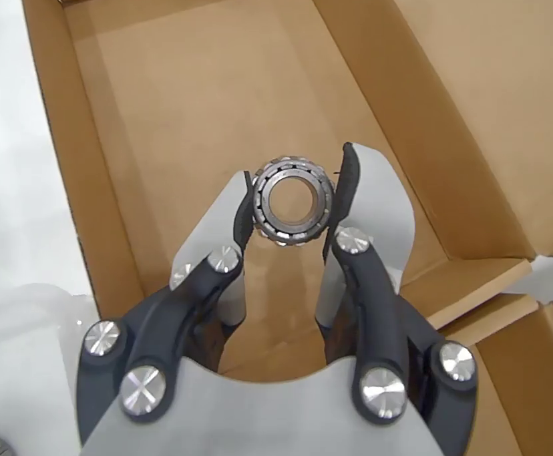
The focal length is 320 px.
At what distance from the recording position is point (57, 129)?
6.38 inches

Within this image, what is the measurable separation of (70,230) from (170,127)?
9.7 cm

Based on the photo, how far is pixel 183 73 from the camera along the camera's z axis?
0.756 ft

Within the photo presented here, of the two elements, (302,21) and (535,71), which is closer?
(535,71)

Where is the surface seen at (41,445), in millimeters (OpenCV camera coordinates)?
(-141, 131, 203)

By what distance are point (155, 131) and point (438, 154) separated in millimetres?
196

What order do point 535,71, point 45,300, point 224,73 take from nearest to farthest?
1. point 535,71
2. point 45,300
3. point 224,73

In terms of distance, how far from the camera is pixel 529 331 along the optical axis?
18.0cm

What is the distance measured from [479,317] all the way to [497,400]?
104 mm

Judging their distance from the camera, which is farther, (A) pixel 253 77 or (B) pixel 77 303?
(A) pixel 253 77

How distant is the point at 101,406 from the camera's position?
0.070 meters

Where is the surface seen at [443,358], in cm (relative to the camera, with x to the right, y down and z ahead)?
(3.7, 2.9, 7.4)

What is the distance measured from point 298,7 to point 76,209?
230 millimetres

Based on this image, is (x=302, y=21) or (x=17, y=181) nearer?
(x=17, y=181)

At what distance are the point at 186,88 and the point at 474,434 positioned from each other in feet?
1.026

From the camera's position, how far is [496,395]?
8.91 inches

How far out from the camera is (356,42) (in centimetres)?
22.4

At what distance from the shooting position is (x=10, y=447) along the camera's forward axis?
201 millimetres

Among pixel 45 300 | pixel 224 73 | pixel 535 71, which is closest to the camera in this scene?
pixel 535 71

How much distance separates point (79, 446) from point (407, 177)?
27.5cm

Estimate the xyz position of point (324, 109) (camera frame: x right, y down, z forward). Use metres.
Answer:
(0.036, -0.091, 0.237)

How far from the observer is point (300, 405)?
0.063 m

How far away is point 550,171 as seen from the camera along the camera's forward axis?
0.170 m
